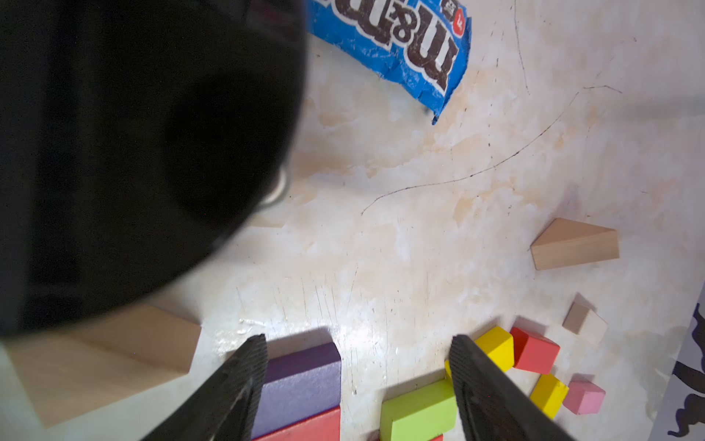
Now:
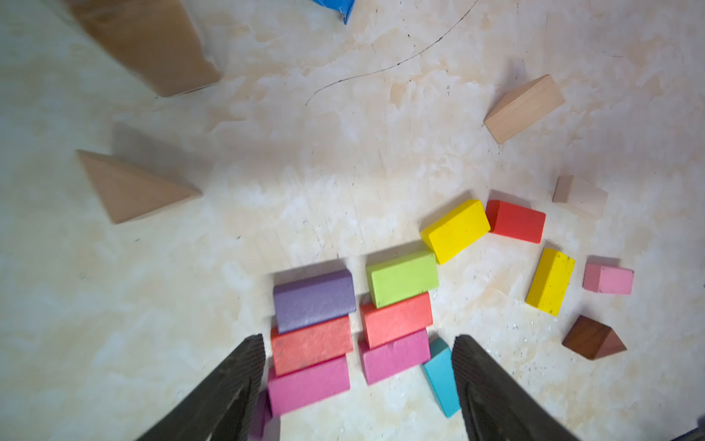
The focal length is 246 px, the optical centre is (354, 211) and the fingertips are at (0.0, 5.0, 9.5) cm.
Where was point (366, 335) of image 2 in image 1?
out of view
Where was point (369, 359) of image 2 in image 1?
out of view
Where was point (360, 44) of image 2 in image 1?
[439, 146]
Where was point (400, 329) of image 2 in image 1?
out of view
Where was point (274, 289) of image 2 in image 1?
out of view
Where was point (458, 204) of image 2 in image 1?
[487, 331]
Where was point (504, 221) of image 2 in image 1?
[526, 355]
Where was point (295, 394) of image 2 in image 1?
out of view
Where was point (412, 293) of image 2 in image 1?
[427, 438]
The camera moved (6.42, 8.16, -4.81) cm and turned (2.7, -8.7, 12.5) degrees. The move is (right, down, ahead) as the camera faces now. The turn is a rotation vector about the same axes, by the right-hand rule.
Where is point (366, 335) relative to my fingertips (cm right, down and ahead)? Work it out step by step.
Same point in image 1: out of view, so can't triangulate
Depth ≈ 20.5 cm
Right of the camera ≈ 1.0 cm
Down from the camera ≈ 9.6 cm
From the fingertips = (right, down, depth) − fingertips = (1.0, 9.6, 20.5) − (0.0, 5.0, 9.5) = (1.0, 4.6, 11.0) cm
Between the fingers? no
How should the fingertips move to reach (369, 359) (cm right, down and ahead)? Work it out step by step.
Same point in image 1: out of view, so can't triangulate
Depth ≈ 20.2 cm
Right of the camera ≈ 1.3 cm
Down from the camera ≈ 11.4 cm
From the fingertips = (right, down, depth) − fingertips = (1.3, 11.4, 20.2) − (0.0, 5.0, 9.5) = (1.3, 6.4, 10.7) cm
Between the fingers? no
